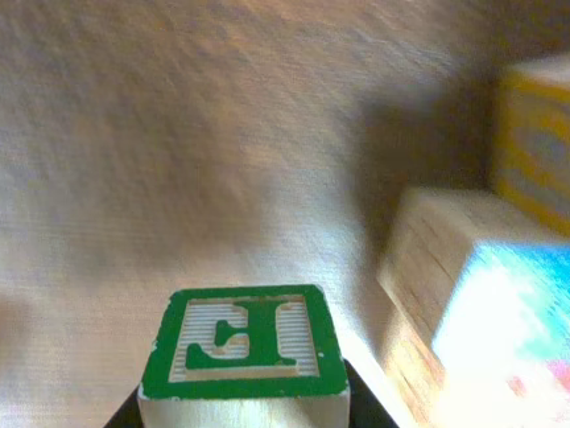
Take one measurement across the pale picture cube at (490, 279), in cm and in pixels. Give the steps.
Real size ≈ 3.7 cm
Endpoints: (444, 365), (525, 217)
Size in the image = √((525 − 444)² + (365 − 217)²) = 169 px
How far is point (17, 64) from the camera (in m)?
0.09
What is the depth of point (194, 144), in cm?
9.7
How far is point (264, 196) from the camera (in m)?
0.10
